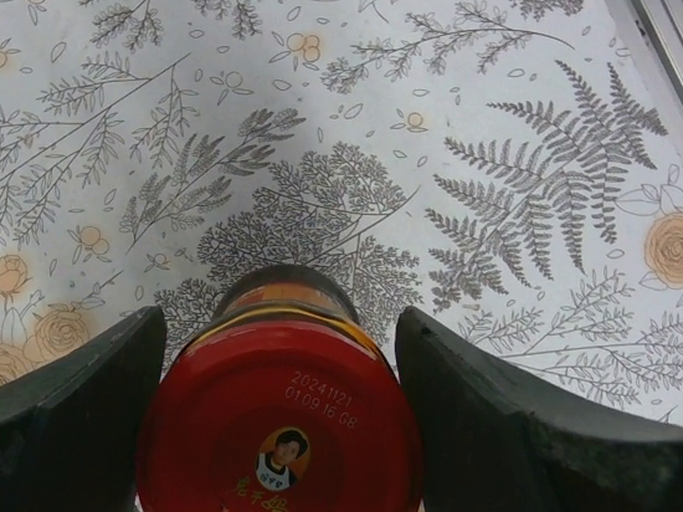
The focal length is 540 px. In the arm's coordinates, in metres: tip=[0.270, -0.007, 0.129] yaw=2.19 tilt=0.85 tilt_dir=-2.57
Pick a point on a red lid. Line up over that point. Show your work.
Red lid: pixel (282, 436)
Spot straight below the gripper: (279, 319)
Offset right in the picture ≈ -0.001 m
Offset up in the picture ≈ -0.017 m
Picture right, in the arm's axes = (cos(yaw), sin(yaw)) = (cos(2.19), sin(2.19)) = (-0.580, 0.814)
Picture up, in the arm's axes = (-sin(yaw), cos(yaw)) = (-0.814, -0.580)
Move = offset right * picture right + offset up * picture up = -0.001 * (-0.580, 0.814) + (-0.017) * (-0.814, -0.580) = (0.014, 0.009) m
Goal = tip + move = (0.270, -0.007) + (0.014, 0.009) = (0.284, 0.002) m
Length of the move = sqrt(0.014^2 + 0.009^2) = 0.017 m
Lined up to begin with (within 0.02 m)? 0.017 < 0.02, so yes
